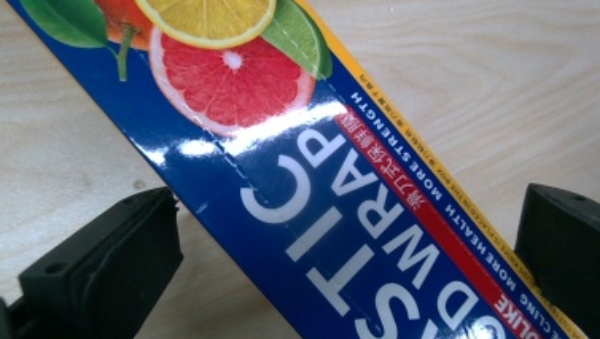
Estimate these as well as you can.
From the lens, the spot at pixel (572, 201) is about 73 mm away.
The real-world distance between the spot at pixel (78, 147) and the spot at pixel (158, 209) is approximately 49 mm.
In this image, the depth of the spot at pixel (48, 226) is roughly 104 mm.
Along the camera's viewing axis, the spot at pixel (78, 147) is 111 mm out.
In this photo, of the spot at pixel (158, 209) and the spot at pixel (553, 66), the one closer to the camera is the spot at pixel (158, 209).
